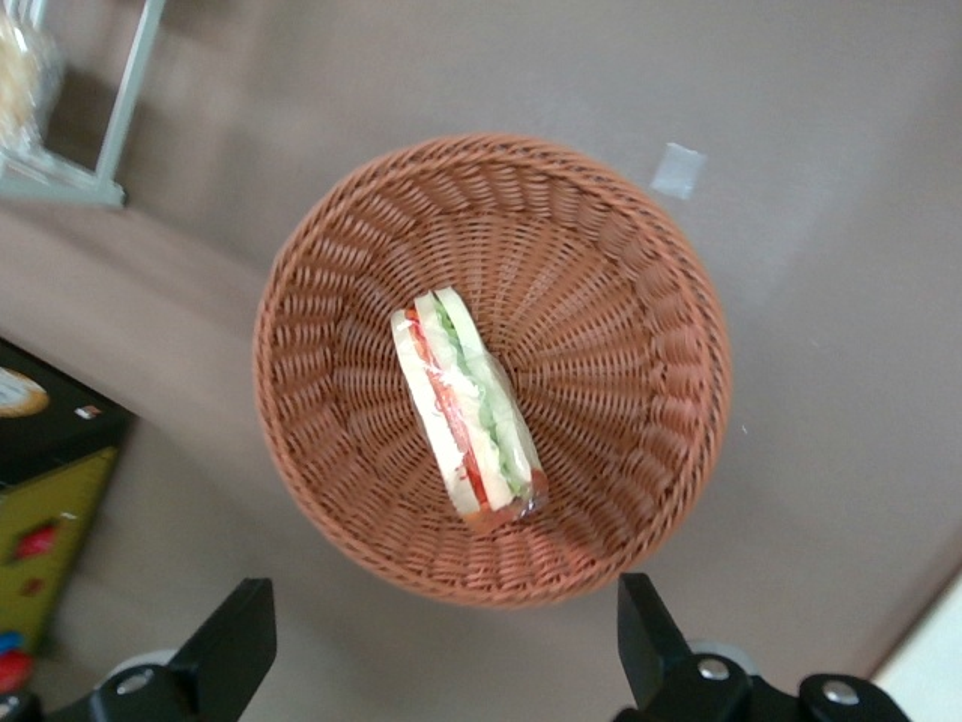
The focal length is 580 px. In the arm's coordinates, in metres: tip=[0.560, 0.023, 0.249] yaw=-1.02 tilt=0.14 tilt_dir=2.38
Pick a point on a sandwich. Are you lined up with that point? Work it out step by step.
Sandwich: pixel (468, 415)
Where the gripper would land: (499, 408)
Offset right in the image ≈ -0.017 m
Offset up in the image ≈ -0.004 m
Image right, in the arm's axes = (cos(yaw), sin(yaw)) = (cos(-1.02), sin(-1.02)) = (0.523, -0.852)
Image up, in the arm's axes = (-sin(yaw), cos(yaw)) = (0.852, 0.523)
Move = offset right * image right + offset up * image up = -0.017 * (0.523, -0.852) + (-0.004) * (0.852, 0.523) = (-0.012, 0.012) m
Target = tip + move = (0.560, 0.023) + (-0.012, 0.012) = (0.548, 0.035) m
Length of the move = sqrt((-0.012)^2 + 0.012^2) = 0.017 m
Lined up (within 0.02 m)? 0.017 < 0.02, so yes
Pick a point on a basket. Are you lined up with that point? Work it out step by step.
Basket: pixel (641, 352)
Where the gripper would land: (499, 408)
Offset right in the image ≈ 0.086 m
Offset up in the image ≈ 0.018 m
Image right, in the arm's axes = (cos(yaw), sin(yaw)) = (cos(-1.02), sin(-1.02)) = (0.523, -0.852)
Image up, in the arm's axes = (-sin(yaw), cos(yaw)) = (0.852, 0.523)
Move = offset right * image right + offset up * image up = 0.086 * (0.523, -0.852) + 0.018 * (0.852, 0.523) = (0.060, -0.064) m
Target = tip + move = (0.560, 0.023) + (0.060, -0.064) = (0.620, -0.041) m
Length of the move = sqrt(0.060^2 + (-0.064)^2) = 0.088 m
Lined up (within 0.02 m)? 0.088 >= 0.02, so no
